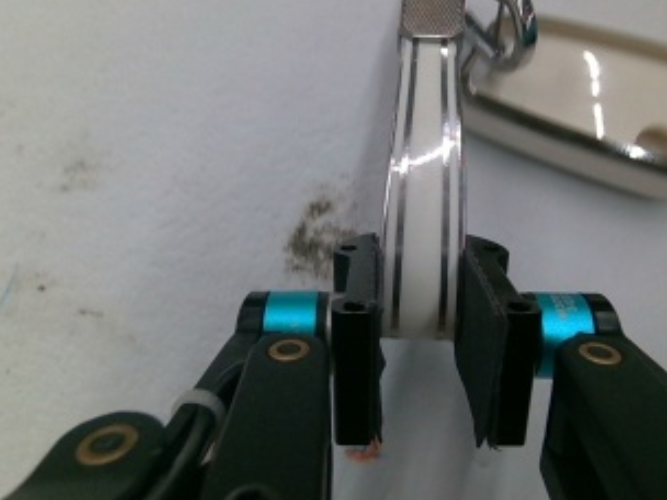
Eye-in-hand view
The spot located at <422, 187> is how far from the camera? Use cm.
9.6 cm
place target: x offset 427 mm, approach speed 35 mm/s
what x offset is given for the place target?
427 mm
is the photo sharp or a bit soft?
a bit soft and grainy
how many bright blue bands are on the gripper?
two
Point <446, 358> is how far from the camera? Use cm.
12.1 cm
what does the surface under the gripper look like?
white with some dark smudges
